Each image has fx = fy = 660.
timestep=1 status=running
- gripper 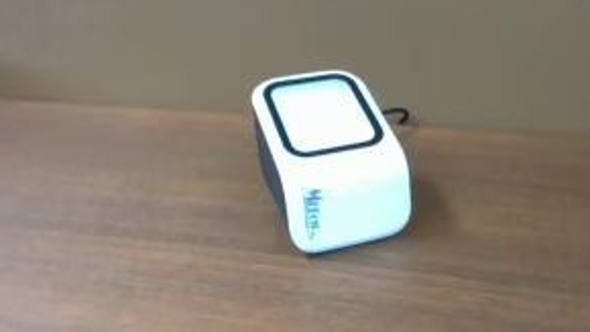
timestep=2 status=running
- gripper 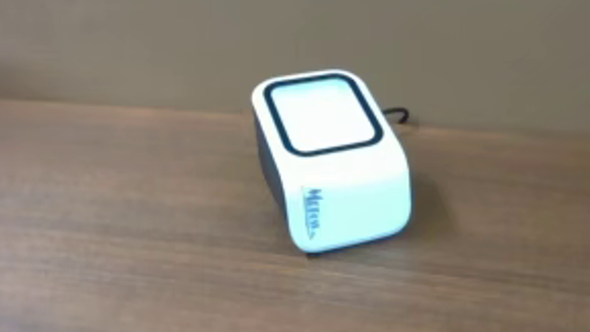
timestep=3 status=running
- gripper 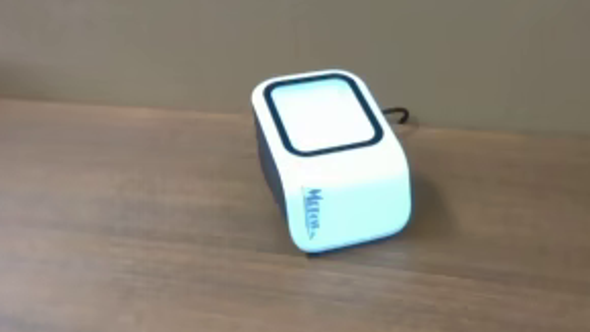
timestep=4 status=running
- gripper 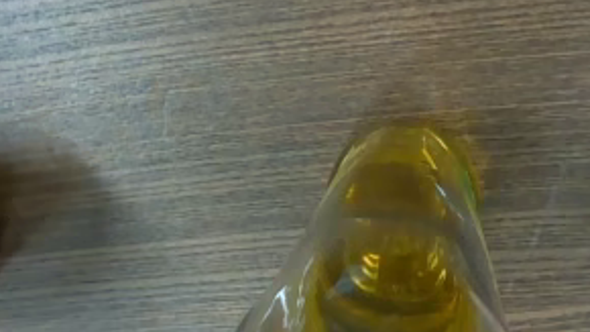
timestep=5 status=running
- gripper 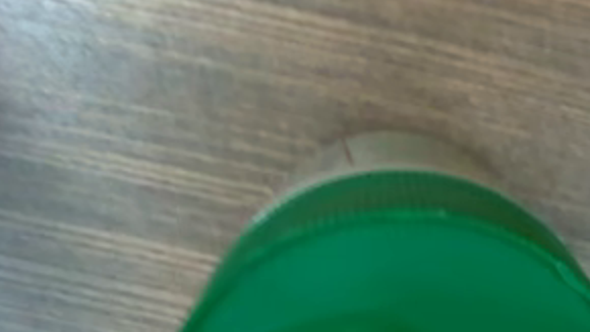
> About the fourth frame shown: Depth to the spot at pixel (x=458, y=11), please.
186mm.
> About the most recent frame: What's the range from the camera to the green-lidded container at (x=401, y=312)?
Depth: 82mm.
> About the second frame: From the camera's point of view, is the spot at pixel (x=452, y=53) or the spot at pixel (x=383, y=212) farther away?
It's the spot at pixel (x=452, y=53).
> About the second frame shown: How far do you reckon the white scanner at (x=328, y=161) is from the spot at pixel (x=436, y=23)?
I'd say 211mm.
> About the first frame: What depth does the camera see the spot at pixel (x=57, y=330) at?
404mm, roughly.
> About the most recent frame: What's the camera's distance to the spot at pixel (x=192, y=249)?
Close to 174mm.
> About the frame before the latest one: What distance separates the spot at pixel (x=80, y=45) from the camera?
Maybe 212mm.
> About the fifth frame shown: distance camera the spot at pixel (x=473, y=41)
It's 156mm away.
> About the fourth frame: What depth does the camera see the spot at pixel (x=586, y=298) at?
Looks like 198mm.
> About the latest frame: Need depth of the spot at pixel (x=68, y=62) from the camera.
Looks like 170mm.
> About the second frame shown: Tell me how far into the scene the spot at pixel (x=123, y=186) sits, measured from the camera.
561mm from the camera.
